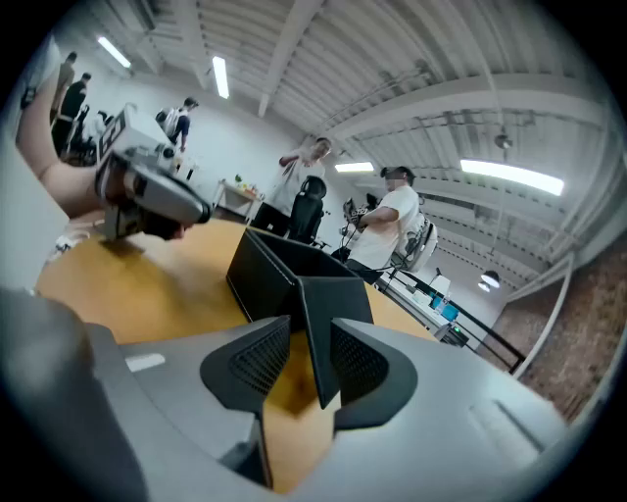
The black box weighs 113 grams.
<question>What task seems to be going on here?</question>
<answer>A gripper seems to be grasping or handling an open black box on a table.</answer>
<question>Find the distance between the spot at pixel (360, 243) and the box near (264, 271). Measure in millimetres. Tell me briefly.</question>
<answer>Estimated: 906 millimetres.</answer>
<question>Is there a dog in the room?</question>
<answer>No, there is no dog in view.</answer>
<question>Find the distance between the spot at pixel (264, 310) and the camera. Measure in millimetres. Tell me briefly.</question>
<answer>156 millimetres or so.</answer>
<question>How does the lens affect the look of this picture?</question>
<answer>Strong fisheye distortion with dark corners</answer>
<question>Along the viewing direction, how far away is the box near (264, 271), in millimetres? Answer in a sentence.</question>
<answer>That's 165 millimetres.</answer>
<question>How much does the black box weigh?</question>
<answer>The black box weighs 113 grams.</answer>
